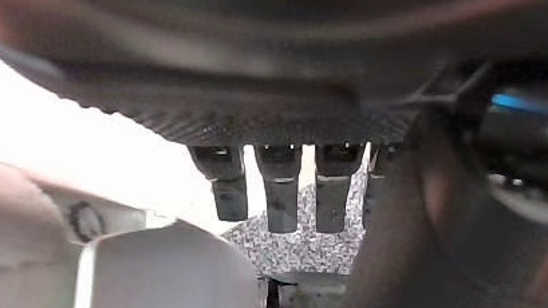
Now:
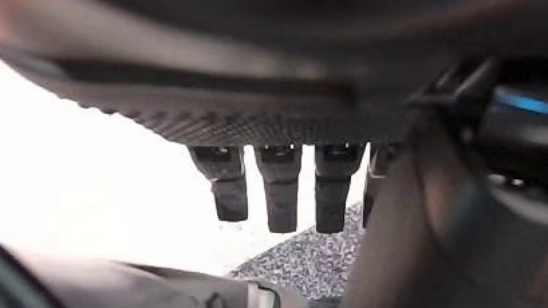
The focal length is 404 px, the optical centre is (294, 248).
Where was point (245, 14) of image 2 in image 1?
on the gripper
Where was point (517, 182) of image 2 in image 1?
on the gripper
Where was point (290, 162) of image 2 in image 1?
on the gripper
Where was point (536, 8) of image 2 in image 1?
on the gripper
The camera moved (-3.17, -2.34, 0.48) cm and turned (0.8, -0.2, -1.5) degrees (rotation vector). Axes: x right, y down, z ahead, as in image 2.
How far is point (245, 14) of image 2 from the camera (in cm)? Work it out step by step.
In image 1: it moves with the camera, so can't triangulate
Depth ≈ 4.8 cm
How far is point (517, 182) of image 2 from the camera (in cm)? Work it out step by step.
In image 1: it moves with the camera, so can't triangulate
Depth ≈ 5.8 cm
